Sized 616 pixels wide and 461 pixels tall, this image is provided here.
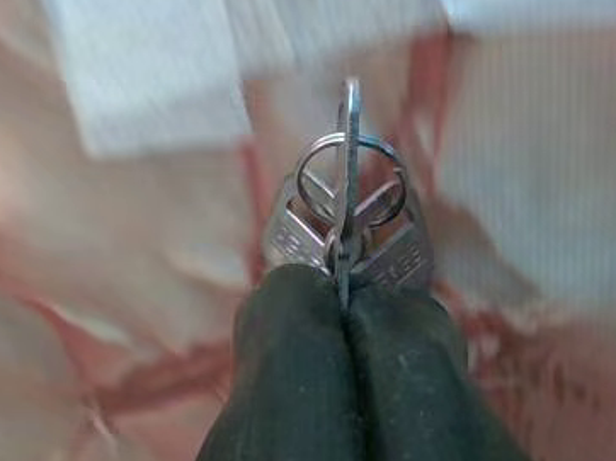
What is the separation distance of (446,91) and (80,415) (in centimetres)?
10.9

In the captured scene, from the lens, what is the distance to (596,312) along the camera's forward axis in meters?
0.12

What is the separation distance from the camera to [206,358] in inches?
5.58

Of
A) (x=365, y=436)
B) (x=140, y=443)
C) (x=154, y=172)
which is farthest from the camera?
(x=140, y=443)

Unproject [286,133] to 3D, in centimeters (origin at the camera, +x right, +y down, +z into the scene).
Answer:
(-0.4, -1.6, 11.9)

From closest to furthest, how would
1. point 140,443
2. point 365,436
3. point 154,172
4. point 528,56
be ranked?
point 365,436
point 528,56
point 154,172
point 140,443

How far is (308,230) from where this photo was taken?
119 millimetres

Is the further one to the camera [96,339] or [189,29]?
[96,339]

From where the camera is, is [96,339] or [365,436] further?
[96,339]

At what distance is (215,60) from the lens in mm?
117

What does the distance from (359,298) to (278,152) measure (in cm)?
3.0

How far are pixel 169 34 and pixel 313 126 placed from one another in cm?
2.9

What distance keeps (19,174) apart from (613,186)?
0.11 metres

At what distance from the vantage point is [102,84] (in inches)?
4.85

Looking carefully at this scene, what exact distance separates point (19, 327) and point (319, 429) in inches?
4.32

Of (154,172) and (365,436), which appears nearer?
(365,436)

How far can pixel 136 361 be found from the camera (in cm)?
14.6

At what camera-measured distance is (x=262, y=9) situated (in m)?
0.11

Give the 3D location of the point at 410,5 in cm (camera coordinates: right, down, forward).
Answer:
(1.5, -3.4, 10.7)

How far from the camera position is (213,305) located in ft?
0.45

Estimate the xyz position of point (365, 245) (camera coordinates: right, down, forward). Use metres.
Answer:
(0.009, 0.003, 0.116)

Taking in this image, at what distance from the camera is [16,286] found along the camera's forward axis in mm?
146

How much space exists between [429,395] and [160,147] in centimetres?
7.7
